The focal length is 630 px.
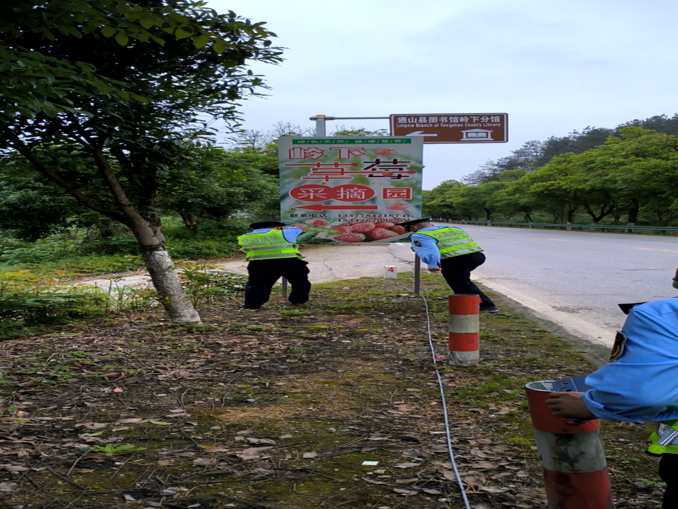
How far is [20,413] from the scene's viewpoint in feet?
13.3

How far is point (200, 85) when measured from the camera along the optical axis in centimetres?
642

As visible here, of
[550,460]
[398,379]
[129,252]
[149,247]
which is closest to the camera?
[550,460]

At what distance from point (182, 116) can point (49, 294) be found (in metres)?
3.50

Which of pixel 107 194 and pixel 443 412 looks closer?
pixel 443 412

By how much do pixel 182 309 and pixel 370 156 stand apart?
402cm

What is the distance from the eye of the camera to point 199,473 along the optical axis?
10.4 ft

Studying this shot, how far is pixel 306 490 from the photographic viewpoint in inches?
119

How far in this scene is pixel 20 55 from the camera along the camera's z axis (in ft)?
11.5

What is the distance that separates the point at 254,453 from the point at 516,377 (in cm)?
248

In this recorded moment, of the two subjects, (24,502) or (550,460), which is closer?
(550,460)

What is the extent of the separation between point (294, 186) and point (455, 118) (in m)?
4.84

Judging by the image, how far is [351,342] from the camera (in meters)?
6.59

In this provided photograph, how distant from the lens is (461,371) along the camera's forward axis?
5316mm

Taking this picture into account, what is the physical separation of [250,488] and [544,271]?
1188 cm

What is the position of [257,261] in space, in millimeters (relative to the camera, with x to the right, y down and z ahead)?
(-1173, 98, 9021)

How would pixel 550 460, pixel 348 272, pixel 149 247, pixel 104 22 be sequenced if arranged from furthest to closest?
pixel 348 272
pixel 149 247
pixel 104 22
pixel 550 460

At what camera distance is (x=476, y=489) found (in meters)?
3.03

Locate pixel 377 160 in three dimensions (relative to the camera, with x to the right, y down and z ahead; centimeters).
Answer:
(60, -146, 973)

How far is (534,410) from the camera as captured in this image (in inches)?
91.3

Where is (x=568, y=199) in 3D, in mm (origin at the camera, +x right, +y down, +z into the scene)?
(17681, -4237, 48695)

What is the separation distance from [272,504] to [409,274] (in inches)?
443

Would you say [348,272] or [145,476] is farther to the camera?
[348,272]
